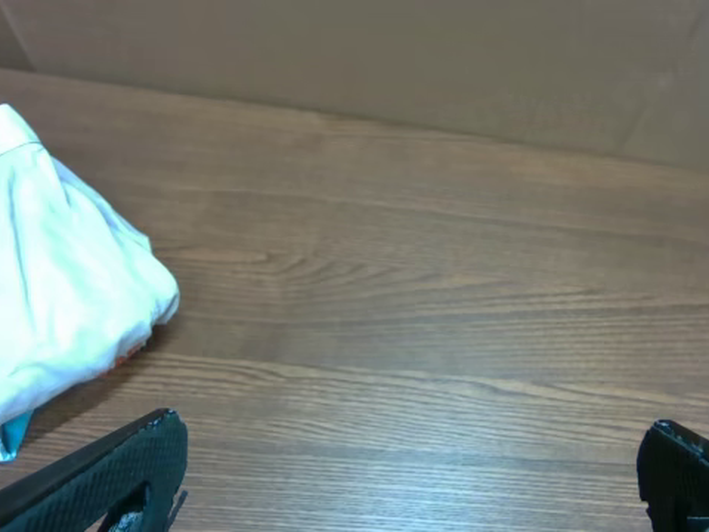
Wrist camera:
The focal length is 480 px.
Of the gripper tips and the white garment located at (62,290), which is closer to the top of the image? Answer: the white garment located at (62,290)
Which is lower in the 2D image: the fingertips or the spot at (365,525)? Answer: the spot at (365,525)
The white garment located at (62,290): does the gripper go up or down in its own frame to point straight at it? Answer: down
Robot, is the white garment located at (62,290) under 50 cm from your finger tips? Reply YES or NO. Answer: YES
